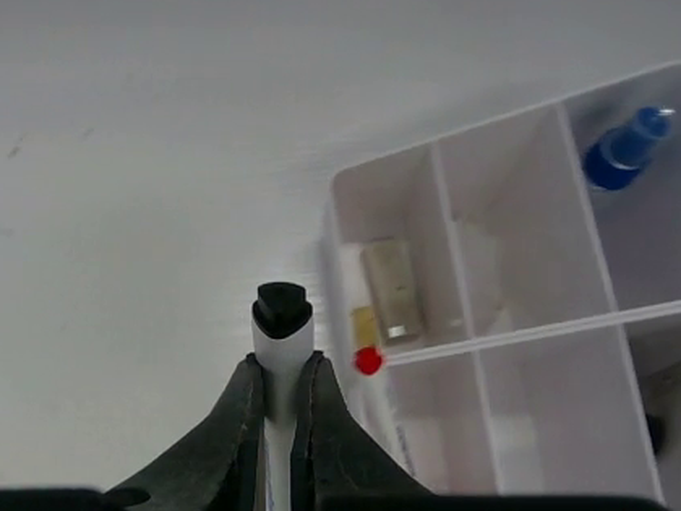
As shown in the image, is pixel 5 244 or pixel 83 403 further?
pixel 5 244

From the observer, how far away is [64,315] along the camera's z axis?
348 mm

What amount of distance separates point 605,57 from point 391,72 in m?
0.138

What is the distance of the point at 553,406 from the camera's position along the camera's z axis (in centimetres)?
30.9

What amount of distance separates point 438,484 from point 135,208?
22.7 centimetres

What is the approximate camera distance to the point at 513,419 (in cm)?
34.1

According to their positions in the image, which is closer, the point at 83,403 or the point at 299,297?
the point at 299,297

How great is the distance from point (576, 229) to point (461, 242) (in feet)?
0.327

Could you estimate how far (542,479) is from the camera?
331mm

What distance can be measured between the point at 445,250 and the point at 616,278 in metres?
0.106

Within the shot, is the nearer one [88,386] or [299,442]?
[299,442]

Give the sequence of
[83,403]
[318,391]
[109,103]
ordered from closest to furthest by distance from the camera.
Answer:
1. [318,391]
2. [83,403]
3. [109,103]

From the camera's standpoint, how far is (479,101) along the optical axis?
40.6cm

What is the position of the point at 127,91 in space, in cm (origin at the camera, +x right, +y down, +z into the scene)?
(-13.2, -10.1, 39.5)

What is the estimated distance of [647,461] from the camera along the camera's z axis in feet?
0.758

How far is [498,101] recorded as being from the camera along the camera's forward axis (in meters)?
0.406

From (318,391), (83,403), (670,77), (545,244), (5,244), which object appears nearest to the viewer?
(318,391)

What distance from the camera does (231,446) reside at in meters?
0.091

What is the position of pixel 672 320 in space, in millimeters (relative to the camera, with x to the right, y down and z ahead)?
(125, 25, 245)

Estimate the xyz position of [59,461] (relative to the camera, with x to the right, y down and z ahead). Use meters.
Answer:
(-0.148, 0.108, 0.324)

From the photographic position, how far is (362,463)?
86 mm

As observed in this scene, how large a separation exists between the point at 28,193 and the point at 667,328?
0.339m

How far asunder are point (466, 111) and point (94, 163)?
0.746ft
